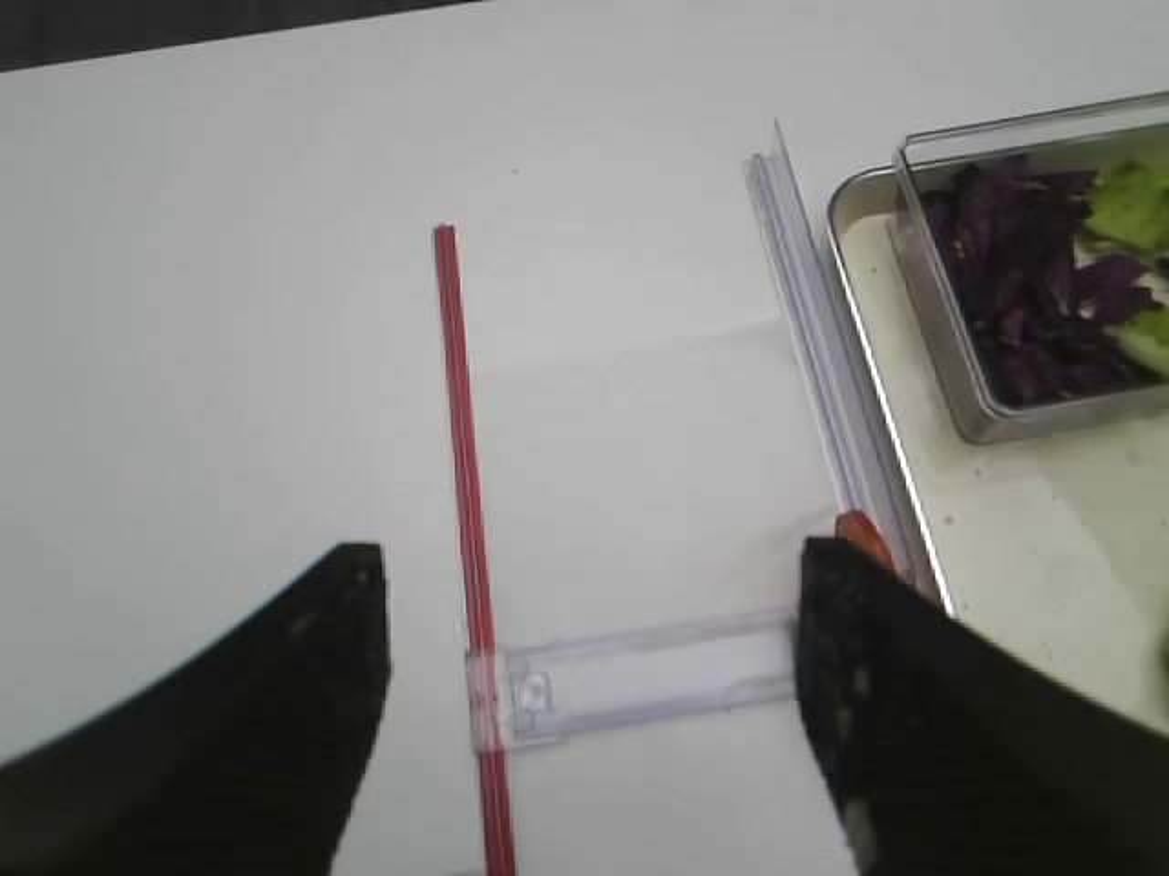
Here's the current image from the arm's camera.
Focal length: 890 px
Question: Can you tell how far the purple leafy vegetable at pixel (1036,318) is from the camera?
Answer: Roughly 39 centimeters

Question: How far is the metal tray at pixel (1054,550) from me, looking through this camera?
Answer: Roughly 37 centimeters

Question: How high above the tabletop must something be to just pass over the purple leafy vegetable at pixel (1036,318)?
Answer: Roughly 3 centimeters

